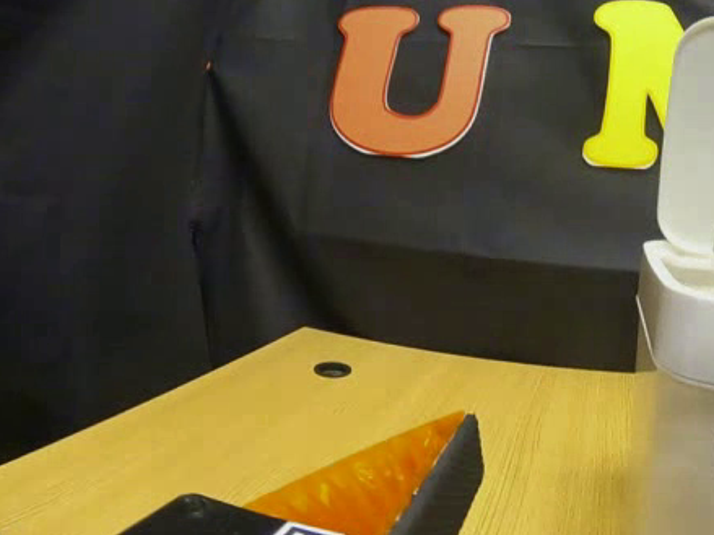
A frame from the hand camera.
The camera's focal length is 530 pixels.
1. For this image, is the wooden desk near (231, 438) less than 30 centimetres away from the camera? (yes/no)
No.
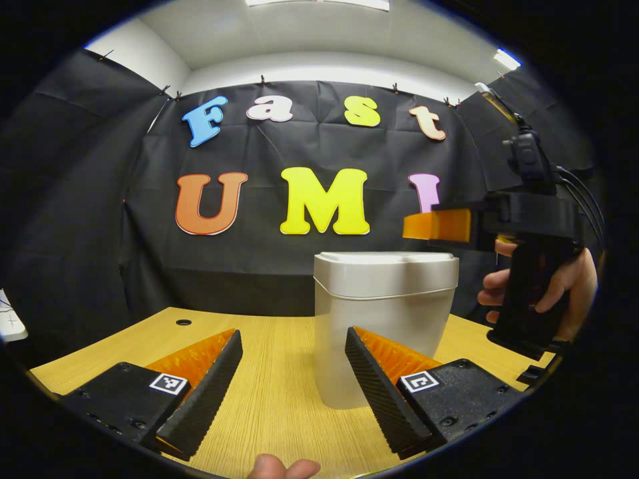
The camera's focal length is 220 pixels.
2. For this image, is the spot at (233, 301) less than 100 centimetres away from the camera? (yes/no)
Yes.
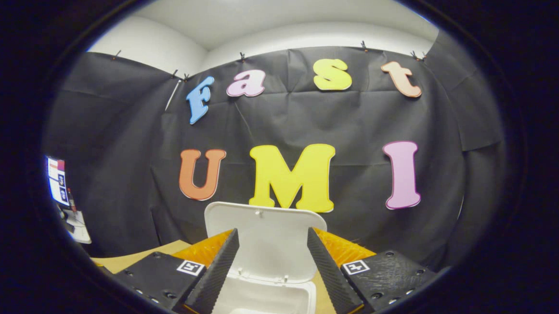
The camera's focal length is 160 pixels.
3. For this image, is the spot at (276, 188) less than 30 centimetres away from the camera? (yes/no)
No.
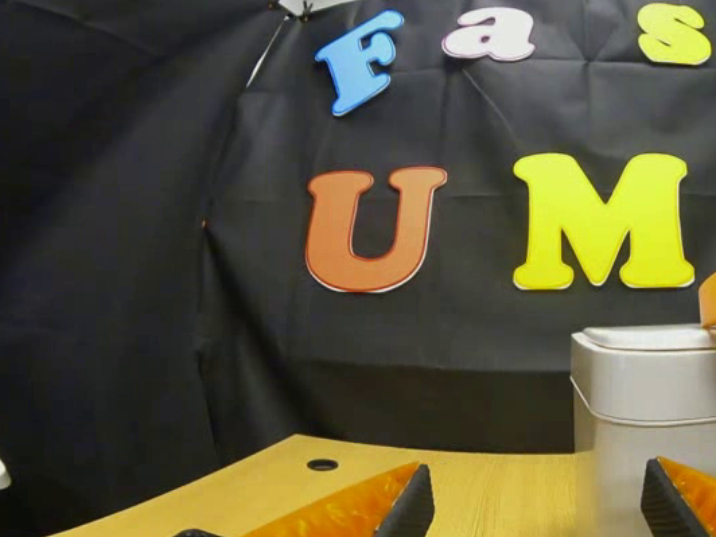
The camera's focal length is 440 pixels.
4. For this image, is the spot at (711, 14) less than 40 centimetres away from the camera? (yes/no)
No.
